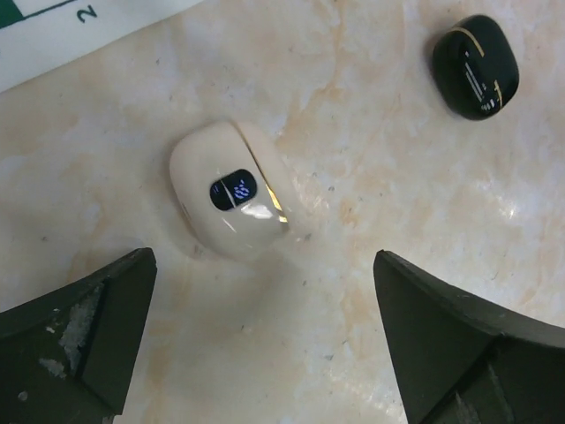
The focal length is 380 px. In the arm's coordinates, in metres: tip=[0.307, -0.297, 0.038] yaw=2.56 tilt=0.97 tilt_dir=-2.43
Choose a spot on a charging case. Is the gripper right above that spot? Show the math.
Charging case: pixel (475, 66)
Where the gripper would land: (241, 257)
Error right in the image ≈ 0.120 m
Error up in the image ≈ 0.098 m
Image right, in the arm's axes = (cos(yaw), sin(yaw)) = (cos(2.56), sin(2.56)) = (-0.836, 0.549)
Image up, in the arm's axes = (-sin(yaw), cos(yaw)) = (-0.549, -0.836)
Move = error right * image right + error up * image up = 0.120 * (-0.836, 0.549) + 0.098 * (-0.549, -0.836) = (-0.154, -0.016) m
New position = tip + move = (0.307, -0.297) + (-0.154, -0.016) = (0.153, -0.313) m
Length of the move = sqrt((-0.154)^2 + (-0.016)^2) = 0.155 m
Lined up (within 0.02 m)? 0.155 >= 0.02, so no
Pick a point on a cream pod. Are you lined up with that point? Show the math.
Cream pod: pixel (234, 199)
Where the gripper would land: (241, 257)
Error right in the image ≈ -0.012 m
Error up in the image ≈ 0.023 m
Image right, in the arm's axes = (cos(yaw), sin(yaw)) = (cos(2.56), sin(2.56)) = (-0.836, 0.549)
Image up, in the arm's axes = (-sin(yaw), cos(yaw)) = (-0.549, -0.836)
Move = error right * image right + error up * image up = -0.012 * (-0.836, 0.549) + 0.023 * (-0.549, -0.836) = (-0.003, -0.026) m
New position = tip + move = (0.307, -0.297) + (-0.003, -0.026) = (0.304, -0.323) m
Length of the move = sqrt((-0.003)^2 + (-0.026)^2) = 0.026 m
Lined up (within 0.02 m)? 0.026 >= 0.02, so no
